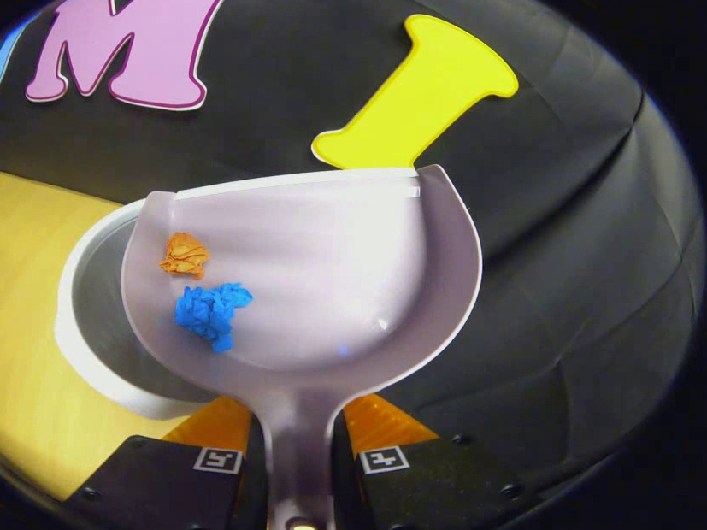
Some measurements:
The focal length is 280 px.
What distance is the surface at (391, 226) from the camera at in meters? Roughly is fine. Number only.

0.17

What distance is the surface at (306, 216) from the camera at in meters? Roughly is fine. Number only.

0.17

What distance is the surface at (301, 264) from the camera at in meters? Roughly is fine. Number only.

0.16

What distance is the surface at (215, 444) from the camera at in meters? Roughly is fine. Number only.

0.07

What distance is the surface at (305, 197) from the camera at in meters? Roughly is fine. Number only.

0.16

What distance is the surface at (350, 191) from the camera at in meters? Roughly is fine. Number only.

0.17

